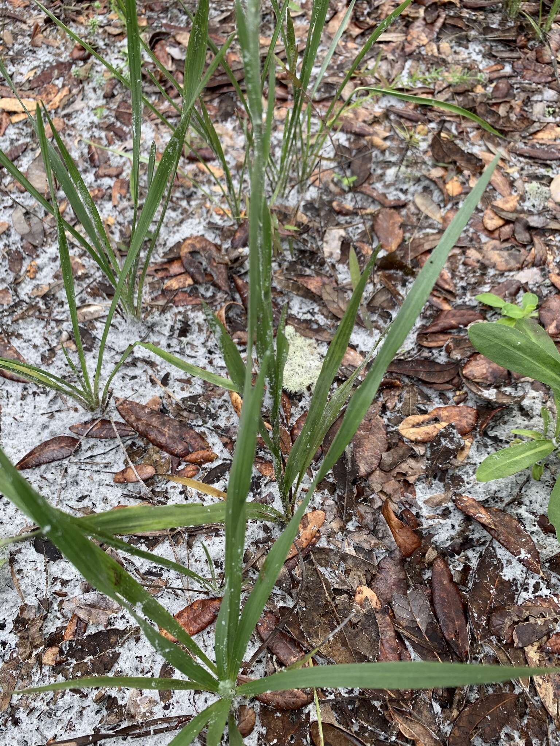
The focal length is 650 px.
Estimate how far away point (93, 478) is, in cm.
43.0
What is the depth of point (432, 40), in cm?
63.5
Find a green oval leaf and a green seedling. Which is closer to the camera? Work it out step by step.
Green oval leaf: at (513, 459), depth ≈ 38.6 cm
Green seedling: at (510, 307), depth ≈ 46.4 cm
Compare the depths: 38.6 < 46.4
Answer: green oval leaf
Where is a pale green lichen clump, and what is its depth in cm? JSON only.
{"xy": [301, 362], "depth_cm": 47.7}
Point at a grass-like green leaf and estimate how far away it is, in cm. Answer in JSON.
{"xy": [358, 406], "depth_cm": 31.0}
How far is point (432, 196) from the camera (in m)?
0.551
